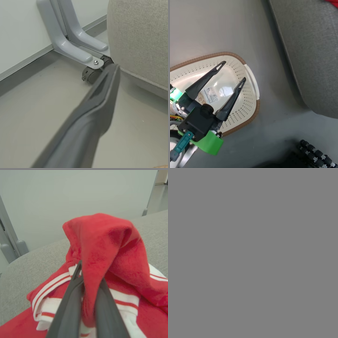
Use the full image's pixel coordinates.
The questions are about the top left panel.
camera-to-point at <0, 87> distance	77 centimeters
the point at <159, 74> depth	44 centimeters
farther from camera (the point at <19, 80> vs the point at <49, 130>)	the point at <19, 80>
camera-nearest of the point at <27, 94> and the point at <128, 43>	the point at <128, 43>
